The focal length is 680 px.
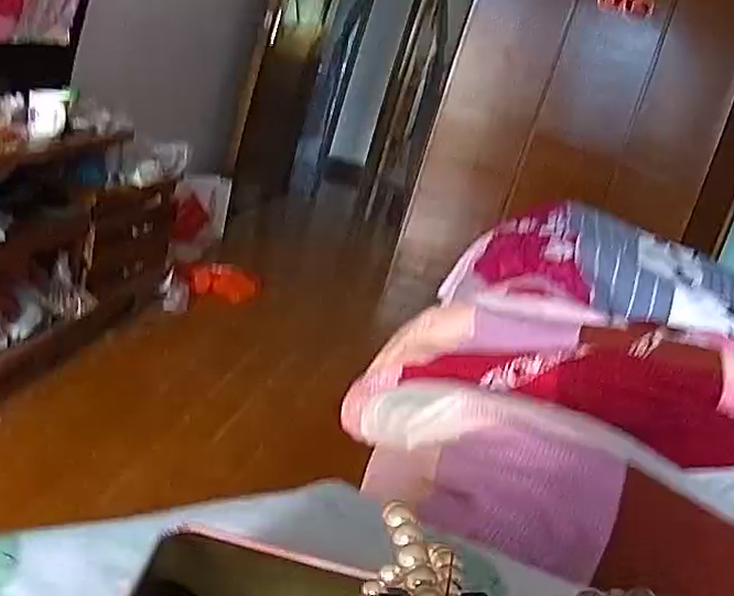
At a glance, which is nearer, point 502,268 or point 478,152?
point 502,268

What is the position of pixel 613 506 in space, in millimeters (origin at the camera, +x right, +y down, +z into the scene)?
(180, 148, 454)

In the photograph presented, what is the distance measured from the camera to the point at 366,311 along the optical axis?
8.278ft

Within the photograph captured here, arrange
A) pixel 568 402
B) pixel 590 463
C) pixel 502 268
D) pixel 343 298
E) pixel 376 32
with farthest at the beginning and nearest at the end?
pixel 376 32, pixel 343 298, pixel 502 268, pixel 568 402, pixel 590 463

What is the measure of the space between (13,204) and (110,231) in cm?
30.1

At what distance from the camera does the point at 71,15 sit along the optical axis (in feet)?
5.09

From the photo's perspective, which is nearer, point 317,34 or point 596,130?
point 596,130

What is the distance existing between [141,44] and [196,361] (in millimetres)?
1157

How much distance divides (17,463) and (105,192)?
2.281 feet

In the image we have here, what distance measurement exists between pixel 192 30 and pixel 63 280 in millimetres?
1313

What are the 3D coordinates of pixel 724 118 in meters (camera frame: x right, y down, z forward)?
(1.515, -0.856, 2.612)

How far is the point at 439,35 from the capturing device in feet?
12.54

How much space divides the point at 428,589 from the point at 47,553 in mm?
177

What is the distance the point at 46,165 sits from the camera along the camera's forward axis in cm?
149.9

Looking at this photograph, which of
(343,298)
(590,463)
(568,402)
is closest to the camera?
(590,463)

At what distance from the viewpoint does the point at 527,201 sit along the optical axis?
9.619 ft

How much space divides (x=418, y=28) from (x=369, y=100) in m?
0.56

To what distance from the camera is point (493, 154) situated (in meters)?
2.92

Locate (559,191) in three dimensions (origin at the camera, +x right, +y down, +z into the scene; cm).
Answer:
(82.6, -48.9, 288.0)

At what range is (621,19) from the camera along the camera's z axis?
262.2 centimetres

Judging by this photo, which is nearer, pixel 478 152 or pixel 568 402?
pixel 568 402

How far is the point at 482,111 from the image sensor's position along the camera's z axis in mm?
2897

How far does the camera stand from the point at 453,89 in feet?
9.54
